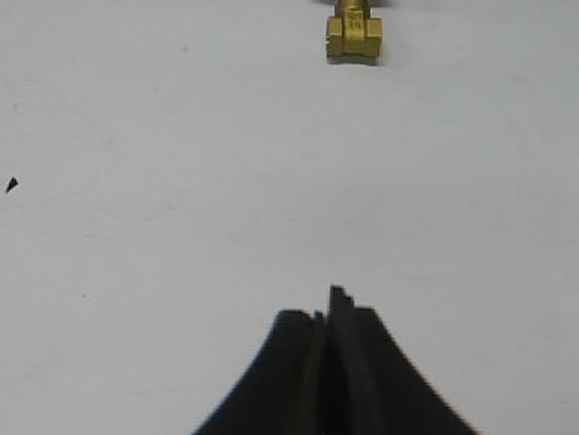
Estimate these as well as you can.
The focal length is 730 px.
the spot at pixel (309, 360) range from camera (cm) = 10.3
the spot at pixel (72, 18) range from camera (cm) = 48.4
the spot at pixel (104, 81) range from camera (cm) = 45.2
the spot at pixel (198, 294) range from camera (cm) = 36.8
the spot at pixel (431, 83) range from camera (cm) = 46.2
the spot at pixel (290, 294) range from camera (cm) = 37.0
